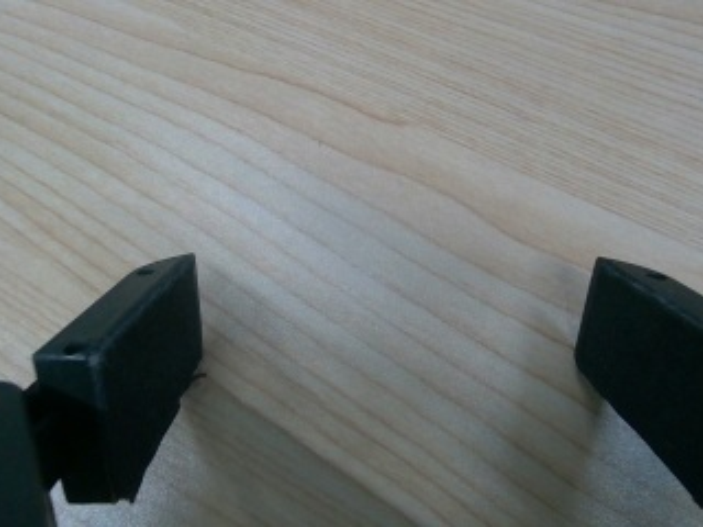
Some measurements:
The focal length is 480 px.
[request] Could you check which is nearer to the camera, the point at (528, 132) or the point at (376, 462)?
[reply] The point at (376, 462) is the nearer one.
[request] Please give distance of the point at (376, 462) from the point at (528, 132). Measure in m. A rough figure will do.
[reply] About 0.09 m.
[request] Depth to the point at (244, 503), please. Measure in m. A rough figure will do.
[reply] Approximately 0.09 m.
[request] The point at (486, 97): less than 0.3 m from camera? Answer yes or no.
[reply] Yes.
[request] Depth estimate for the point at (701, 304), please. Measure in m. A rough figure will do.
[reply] Its depth is about 0.07 m.
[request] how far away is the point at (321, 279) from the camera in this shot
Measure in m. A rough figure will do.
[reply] The depth is 0.11 m.
